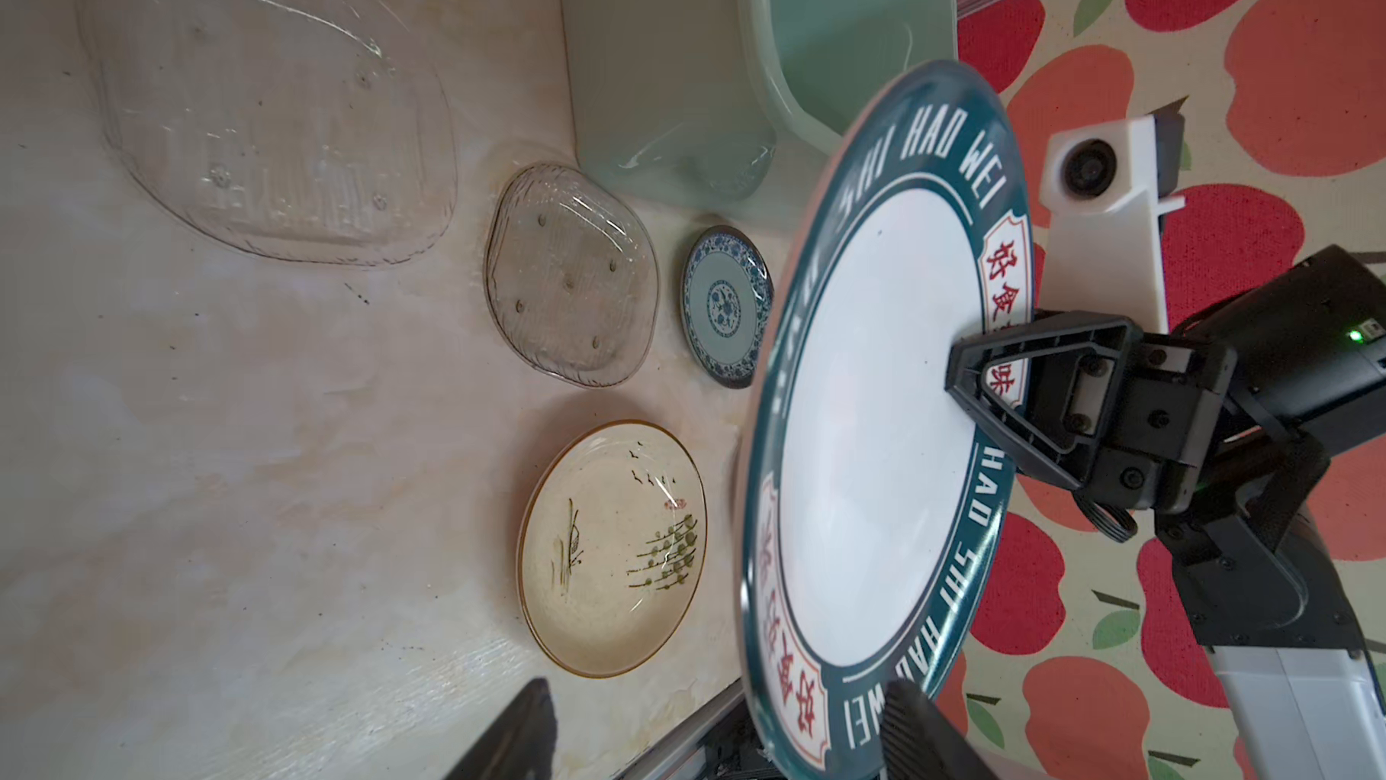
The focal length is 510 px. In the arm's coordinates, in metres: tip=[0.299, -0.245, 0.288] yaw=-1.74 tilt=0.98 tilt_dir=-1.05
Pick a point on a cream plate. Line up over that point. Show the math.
Cream plate: at (612, 538)
Where the gripper would land: (324, 546)
Gap right in the picture ≈ 0.186 m
Gap up in the picture ≈ -0.015 m
Picture right, in the arm's axes = (cos(yaw), sin(yaw)) = (cos(-1.74), sin(-1.74)) = (-0.168, -0.986)
Picture up, in the arm's axes = (-sin(yaw), cos(yaw)) = (0.986, -0.168)
Move = gap right × picture right + gap up × picture up = 0.186 × (-0.168, -0.986) + (-0.015) × (0.986, -0.168) = (-0.046, -0.181) m
New position = tip + move = (0.299, -0.245) + (-0.046, -0.181) = (0.253, -0.426) m
Distance to move = √((-0.046)² + (-0.181)²) = 0.187 m
Lined up already (within 0.02 m)? 0.187 ≥ 0.02, so no
